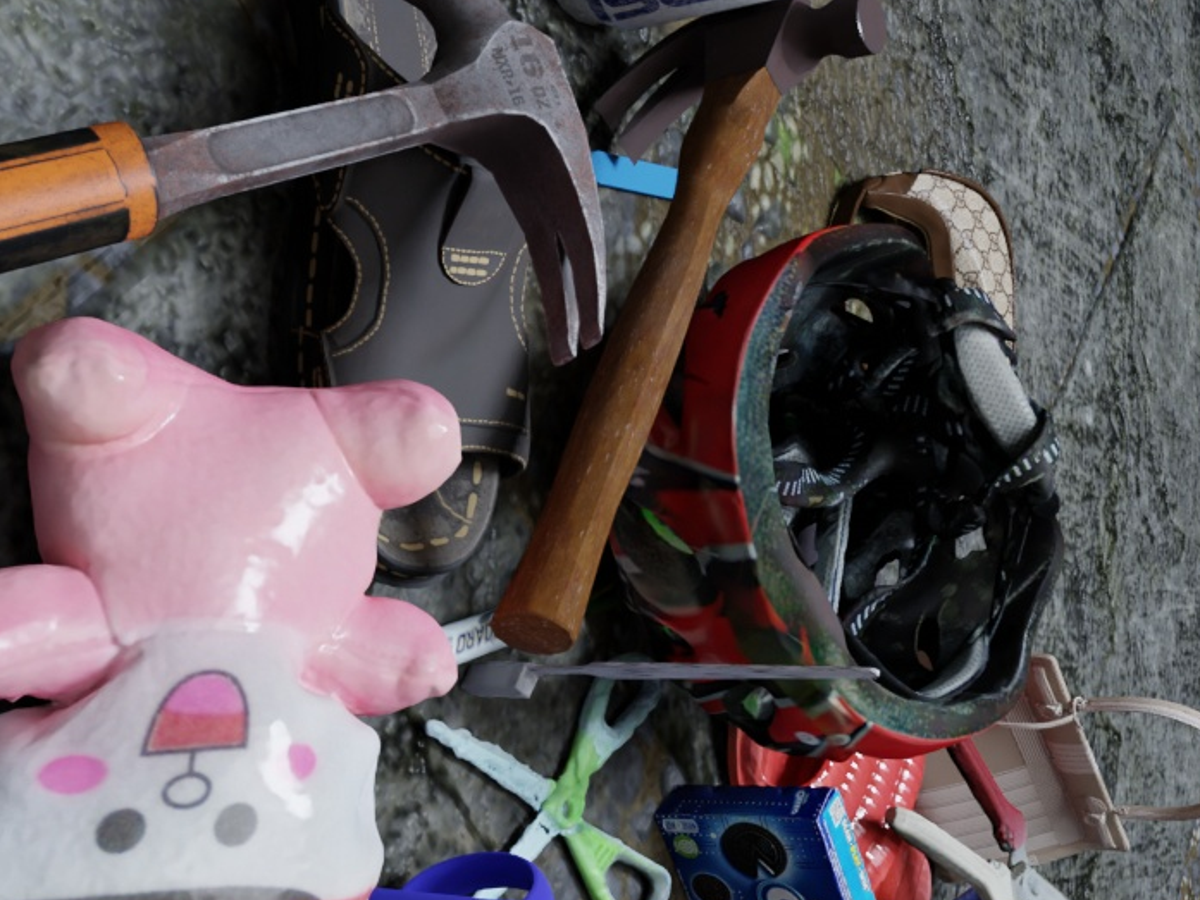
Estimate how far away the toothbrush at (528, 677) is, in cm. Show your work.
Edges: (461, 679), (872, 679)
True span across the line of sight ≈ 14.2 cm
Span in the image = 872 − 461 = 411 px
Focal length ≈ 1580 px
Depth = focal length × true span ÷ span in the image = 1580 × 14.2 ÷ 411 = 54.6 cm
